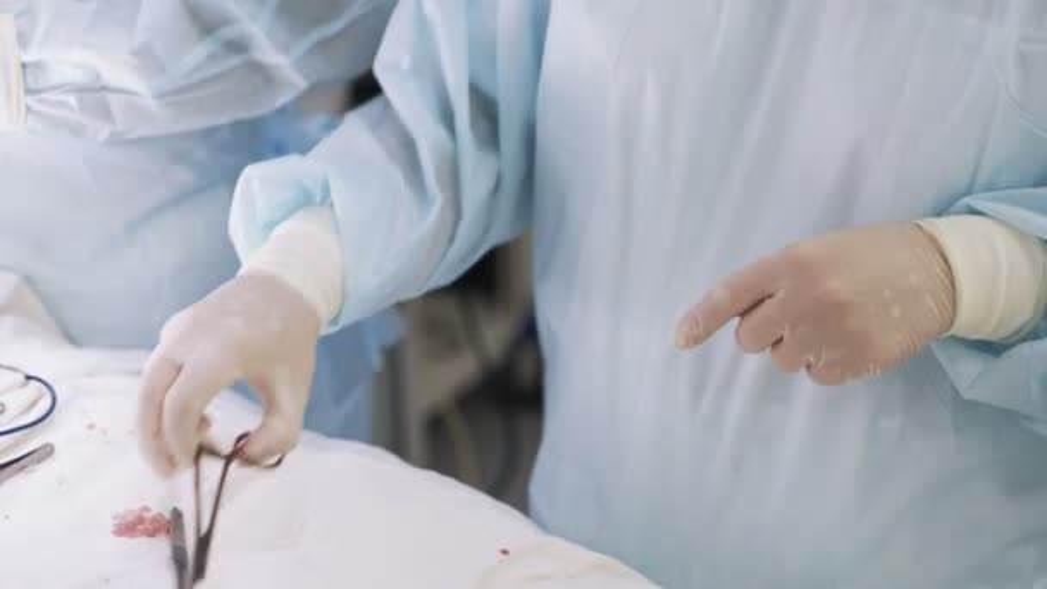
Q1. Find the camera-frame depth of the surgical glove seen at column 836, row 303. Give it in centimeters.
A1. 105.7

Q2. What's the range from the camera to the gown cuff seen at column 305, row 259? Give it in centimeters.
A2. 113.9

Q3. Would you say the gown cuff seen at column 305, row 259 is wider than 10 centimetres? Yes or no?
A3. No

